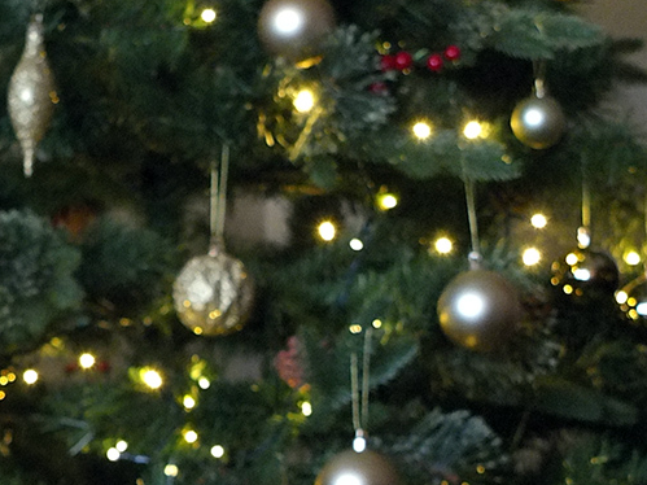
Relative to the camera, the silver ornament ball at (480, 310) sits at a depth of 172 centimeters.
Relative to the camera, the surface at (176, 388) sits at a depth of 192 centimeters.
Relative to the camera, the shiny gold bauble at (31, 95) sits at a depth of 175 centimeters.
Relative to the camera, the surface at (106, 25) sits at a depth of 186 centimeters.
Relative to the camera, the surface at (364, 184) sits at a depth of 197 centimeters.
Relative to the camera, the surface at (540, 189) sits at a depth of 204 centimeters.
